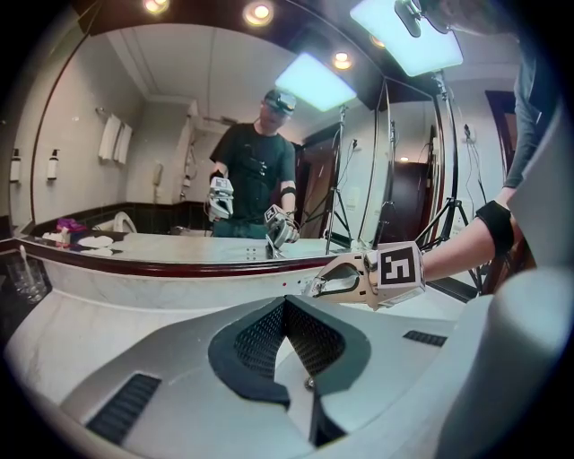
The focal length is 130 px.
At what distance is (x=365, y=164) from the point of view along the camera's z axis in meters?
0.901

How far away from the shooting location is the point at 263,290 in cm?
34.6

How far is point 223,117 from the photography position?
4.779ft

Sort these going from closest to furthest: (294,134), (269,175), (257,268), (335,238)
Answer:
1. (257,268)
2. (269,175)
3. (335,238)
4. (294,134)

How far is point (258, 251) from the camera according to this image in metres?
0.748

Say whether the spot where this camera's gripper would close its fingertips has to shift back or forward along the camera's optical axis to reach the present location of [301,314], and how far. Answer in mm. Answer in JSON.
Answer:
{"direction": "back", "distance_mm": 30}

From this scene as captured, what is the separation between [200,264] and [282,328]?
9.81 inches

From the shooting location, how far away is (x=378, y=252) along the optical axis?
0.618 feet

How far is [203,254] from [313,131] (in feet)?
6.252

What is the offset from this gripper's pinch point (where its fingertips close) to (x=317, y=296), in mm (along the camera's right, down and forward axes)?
(60, 86, 142)

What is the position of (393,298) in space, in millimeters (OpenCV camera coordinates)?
(153, 100, 147)

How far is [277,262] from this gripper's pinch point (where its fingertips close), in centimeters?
24.6

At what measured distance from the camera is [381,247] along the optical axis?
18.9 centimetres

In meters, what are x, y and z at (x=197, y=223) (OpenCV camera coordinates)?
(-1.349, -0.062, 1.900)

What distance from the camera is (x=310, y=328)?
2.74 inches

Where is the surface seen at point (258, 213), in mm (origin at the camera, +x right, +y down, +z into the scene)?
(-175, -95, 910)

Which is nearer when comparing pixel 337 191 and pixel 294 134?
pixel 337 191

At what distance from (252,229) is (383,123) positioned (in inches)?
50.70

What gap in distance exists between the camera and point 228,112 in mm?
1381

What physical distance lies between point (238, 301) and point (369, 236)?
3.090 feet

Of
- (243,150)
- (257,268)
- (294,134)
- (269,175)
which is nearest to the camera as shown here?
(257,268)

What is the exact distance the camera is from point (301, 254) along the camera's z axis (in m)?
0.778

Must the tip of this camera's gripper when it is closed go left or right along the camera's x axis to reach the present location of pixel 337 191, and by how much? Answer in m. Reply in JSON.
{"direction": "right", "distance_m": 0.322}

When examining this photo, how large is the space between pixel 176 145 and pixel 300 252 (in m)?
1.707

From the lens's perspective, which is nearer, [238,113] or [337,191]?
[337,191]

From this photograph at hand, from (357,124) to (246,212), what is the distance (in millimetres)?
1175

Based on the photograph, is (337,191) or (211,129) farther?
(211,129)
